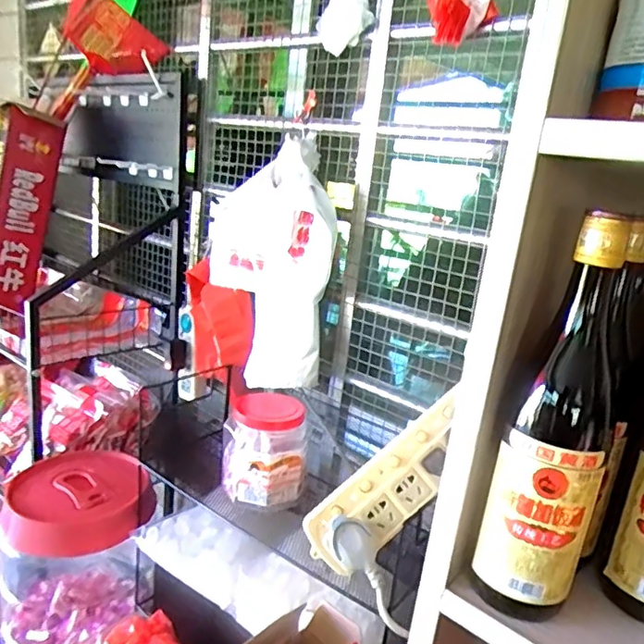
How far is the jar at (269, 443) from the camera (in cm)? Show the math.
Endpoints: (264, 391), (264, 509)
Real size: about 15.0 cm
Size in the image = 509 - 391 = 118 px
Focal length: about 550 px
Distance from the camera = focal length * real size / size in the image = 550 * 15.0 / 118 = 69.9 cm
